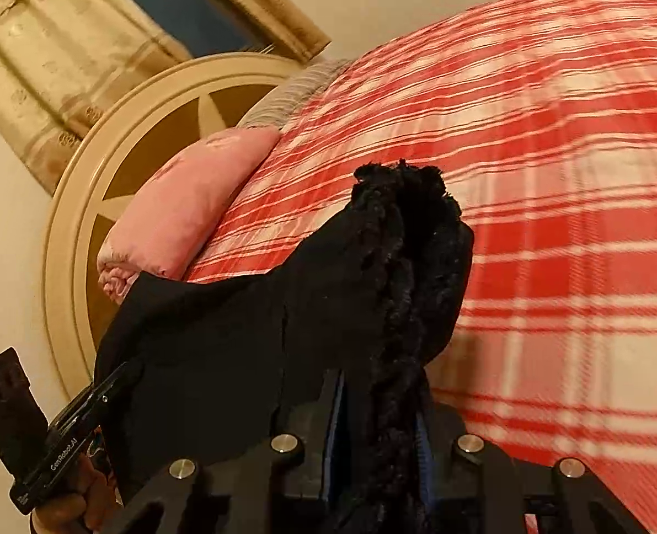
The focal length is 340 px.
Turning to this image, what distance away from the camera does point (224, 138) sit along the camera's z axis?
0.86 metres

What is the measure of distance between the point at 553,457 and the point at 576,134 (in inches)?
10.77

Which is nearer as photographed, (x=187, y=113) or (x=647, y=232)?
(x=647, y=232)

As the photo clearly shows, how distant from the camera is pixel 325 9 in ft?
5.23

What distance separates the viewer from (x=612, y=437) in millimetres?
101

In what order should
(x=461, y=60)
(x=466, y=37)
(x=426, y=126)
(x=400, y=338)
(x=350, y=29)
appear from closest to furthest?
(x=400, y=338)
(x=426, y=126)
(x=461, y=60)
(x=466, y=37)
(x=350, y=29)

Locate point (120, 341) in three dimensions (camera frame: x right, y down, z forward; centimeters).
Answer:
(-17.5, 5.7, 23.9)

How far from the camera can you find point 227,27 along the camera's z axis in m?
1.41

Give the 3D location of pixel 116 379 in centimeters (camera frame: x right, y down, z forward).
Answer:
(-16.2, 8.0, 20.9)

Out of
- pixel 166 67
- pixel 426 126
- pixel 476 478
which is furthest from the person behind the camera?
pixel 166 67

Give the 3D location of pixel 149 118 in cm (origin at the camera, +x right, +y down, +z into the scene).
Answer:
(-69.5, -56.6, 107.8)

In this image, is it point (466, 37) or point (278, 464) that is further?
point (466, 37)

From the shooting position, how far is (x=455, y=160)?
338 mm

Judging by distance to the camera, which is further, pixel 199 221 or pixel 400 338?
pixel 199 221

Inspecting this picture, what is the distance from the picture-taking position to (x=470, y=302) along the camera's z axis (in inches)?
8.62

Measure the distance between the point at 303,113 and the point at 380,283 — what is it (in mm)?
1011

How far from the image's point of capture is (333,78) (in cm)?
113.2

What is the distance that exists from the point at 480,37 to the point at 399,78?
0.686 ft

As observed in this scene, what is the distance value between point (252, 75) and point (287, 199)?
1161mm

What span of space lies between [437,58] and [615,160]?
1.835 feet

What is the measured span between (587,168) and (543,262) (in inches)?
3.98

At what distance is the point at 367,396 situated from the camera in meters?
0.09

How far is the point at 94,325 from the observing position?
934 millimetres
